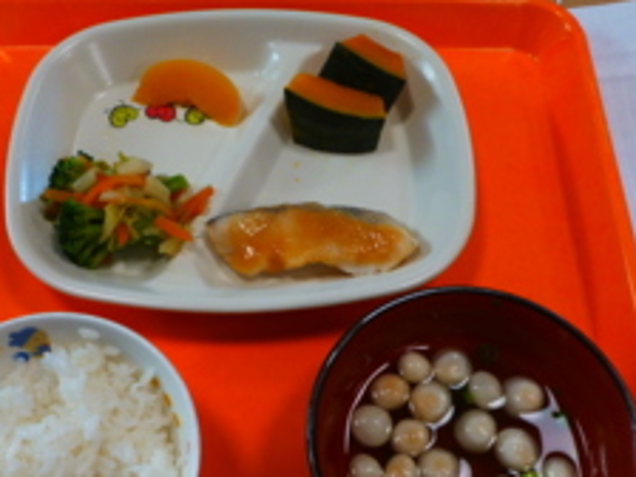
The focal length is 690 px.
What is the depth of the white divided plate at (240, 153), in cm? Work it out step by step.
Opposite edges: (5, 164), (473, 164)
Real size ≈ 23.0 cm
Size in pixels = 473 - 5 = 468 px
Depth = focal length * real size / size in pixels = 690 * 23.0 / 468 = 33.9 cm
